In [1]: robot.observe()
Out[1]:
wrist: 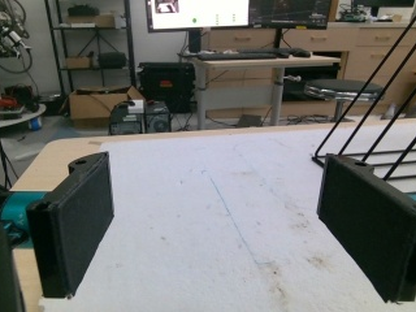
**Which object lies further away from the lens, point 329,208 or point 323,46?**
point 323,46

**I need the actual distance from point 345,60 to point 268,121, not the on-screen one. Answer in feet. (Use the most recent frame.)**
around 3.2 feet

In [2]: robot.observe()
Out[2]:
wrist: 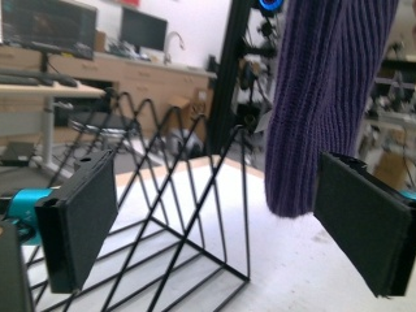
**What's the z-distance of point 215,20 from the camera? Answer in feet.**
around 12.8 feet

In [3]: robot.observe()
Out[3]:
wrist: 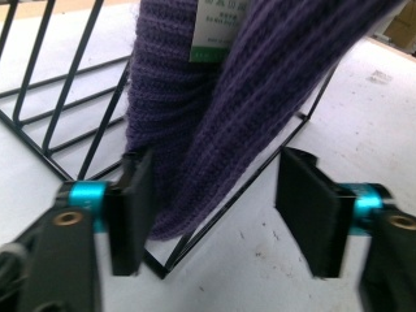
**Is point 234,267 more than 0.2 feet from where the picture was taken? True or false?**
true

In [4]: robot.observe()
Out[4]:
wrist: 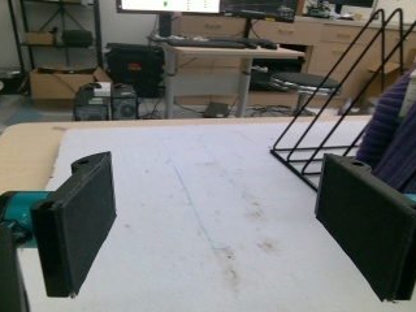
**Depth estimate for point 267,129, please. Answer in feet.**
around 1.5 feet

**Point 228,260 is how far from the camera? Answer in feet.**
around 0.7 feet

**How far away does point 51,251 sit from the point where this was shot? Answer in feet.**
around 0.2 feet

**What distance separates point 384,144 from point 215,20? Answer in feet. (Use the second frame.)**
around 8.7 feet

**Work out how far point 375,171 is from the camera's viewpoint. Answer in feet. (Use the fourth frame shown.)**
around 0.8 feet

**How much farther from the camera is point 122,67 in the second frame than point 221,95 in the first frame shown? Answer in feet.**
2.6 feet

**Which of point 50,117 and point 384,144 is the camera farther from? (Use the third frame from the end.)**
point 384,144

